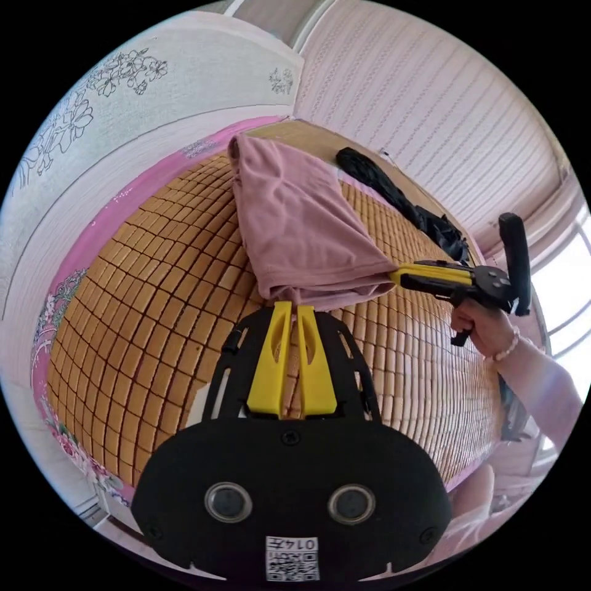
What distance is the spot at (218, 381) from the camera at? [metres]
0.068 metres
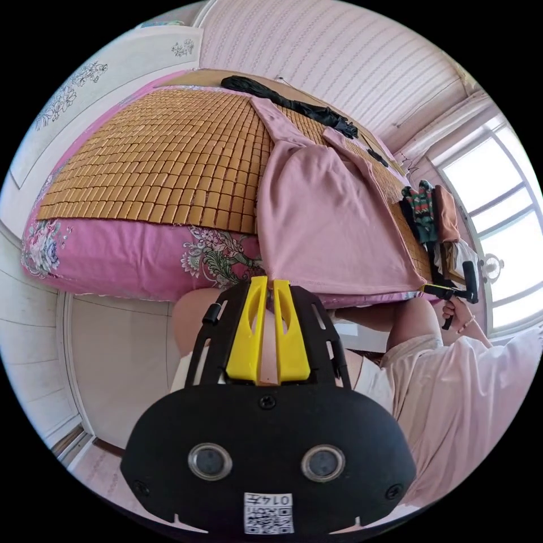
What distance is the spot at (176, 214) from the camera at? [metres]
0.240 metres
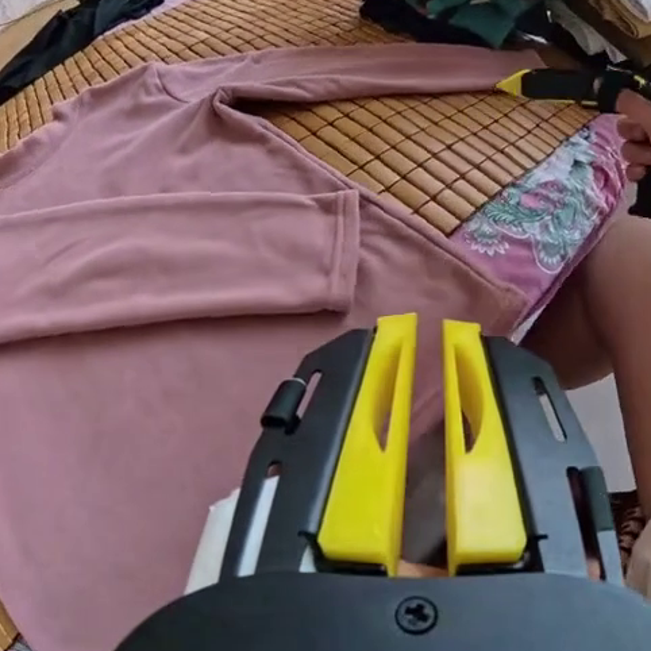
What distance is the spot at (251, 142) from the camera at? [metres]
0.339 metres
